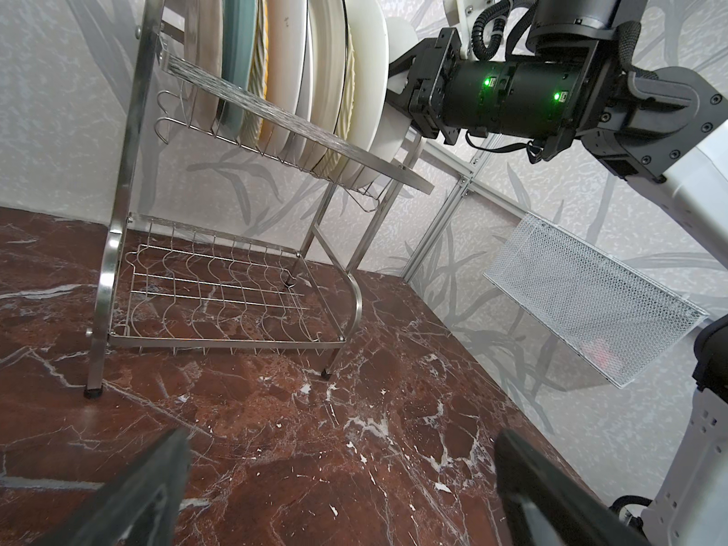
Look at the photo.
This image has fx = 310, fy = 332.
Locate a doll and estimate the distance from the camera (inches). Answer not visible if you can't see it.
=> not visible
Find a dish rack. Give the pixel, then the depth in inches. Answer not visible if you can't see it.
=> (112, 264), 11 inches
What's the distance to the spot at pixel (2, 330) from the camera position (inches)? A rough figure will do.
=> 12 inches
